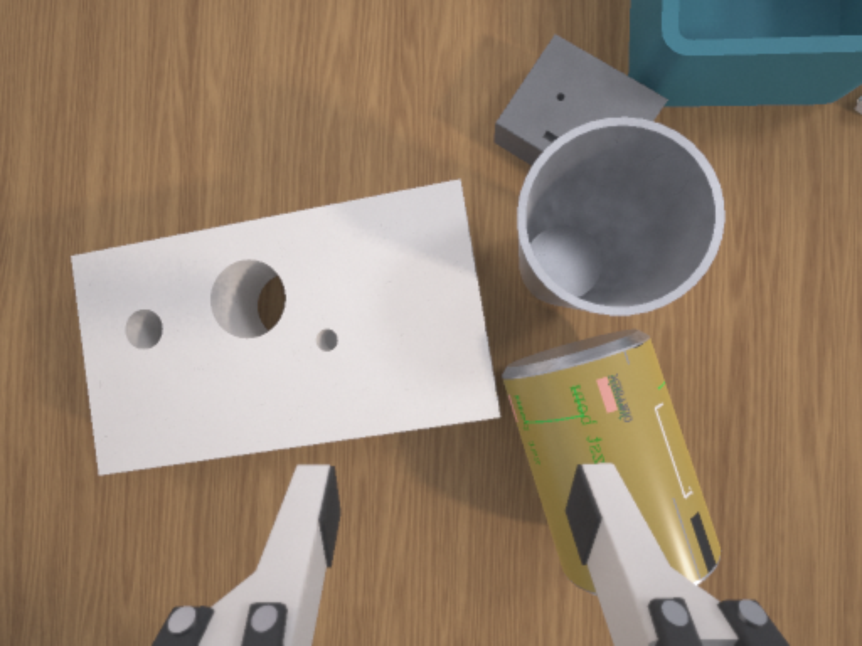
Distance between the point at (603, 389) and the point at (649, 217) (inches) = 3.1
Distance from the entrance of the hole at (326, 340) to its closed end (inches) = 0.6
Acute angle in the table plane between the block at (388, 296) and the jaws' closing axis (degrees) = 9
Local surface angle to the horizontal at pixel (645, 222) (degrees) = 84
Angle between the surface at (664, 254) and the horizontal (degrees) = 84
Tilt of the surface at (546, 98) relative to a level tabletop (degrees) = 0
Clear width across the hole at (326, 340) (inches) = 0.5
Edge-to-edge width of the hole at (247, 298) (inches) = 1.6
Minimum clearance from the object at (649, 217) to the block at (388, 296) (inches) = 0.9
